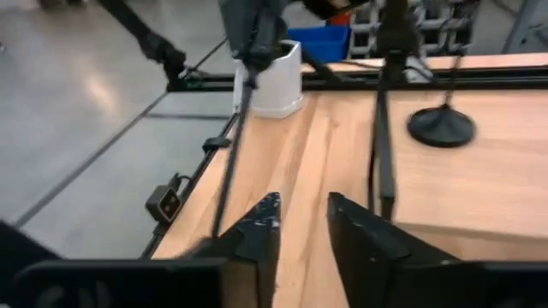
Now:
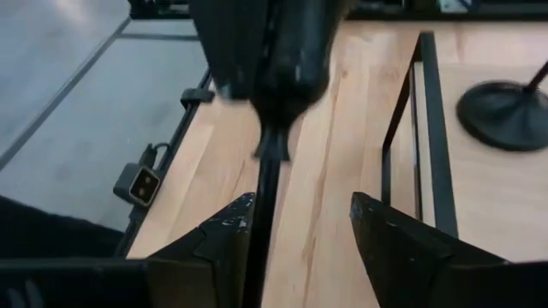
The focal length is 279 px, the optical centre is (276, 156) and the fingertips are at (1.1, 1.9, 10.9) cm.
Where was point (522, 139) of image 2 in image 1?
[451, 137]
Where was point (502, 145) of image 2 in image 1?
[438, 143]
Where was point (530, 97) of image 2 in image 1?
[447, 111]
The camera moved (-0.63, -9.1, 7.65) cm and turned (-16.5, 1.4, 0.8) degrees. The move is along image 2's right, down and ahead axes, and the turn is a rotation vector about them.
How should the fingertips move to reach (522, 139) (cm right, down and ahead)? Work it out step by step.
Same point in image 1: (451, 137)
Lens distortion: small
Corrected for the turn = (451, 137) rotated by (16.5, -1.4, -0.8) degrees = (452, 51)
Disparity in y = 51 - 139 = -88 px
Pixels from centre = 51 - 156 = -105 px
Depth = (focal length × move down - pixels from centre × move ahead) / disparity = (279 × (-9.1) - (-105) × 7.65) / (-88) = (-2538.9 - (-803.25)) / (-88) = -1735.65 / (-88) = 19.7 cm
Right of the camera ≈ 17.7 cm
Down from the camera ≈ -1.3 cm
From the fingertips = (right, down, depth) - fingertips = (17.7, -1.3, 19.7) - (1.1, 1.9, 10.9) = (16.6, -3.2, 8.8) cm
Between the fingers? no
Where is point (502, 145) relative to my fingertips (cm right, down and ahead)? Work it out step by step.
Same point in image 1: (438, 143)
Lens distortion: small
Corrected for the turn = (438, 143) rotated by (16.5, -1.4, -0.8) degrees = (437, 57)
Disparity in y = 57 - 145 = -88 px
Pixels from centre = 57 - 156 = -99 px
Depth = (focal length × move down - pixels from centre × move ahead) / disparity = (279 × (-9.1) - (-99) × 7.65) / (-88) = (-2538.9 - (-757.35)) / (-88) = -1781.55 / (-88) = 20.2 cm
Right of the camera ≈ 16.6 cm
Down from the camera ≈ -0.9 cm
From the fingertips = (right, down, depth) - fingertips = (16.6, -0.9, 20.2) - (1.1, 1.9, 10.9) = (15.5, -2.8, 9.3) cm
Between the fingers? no
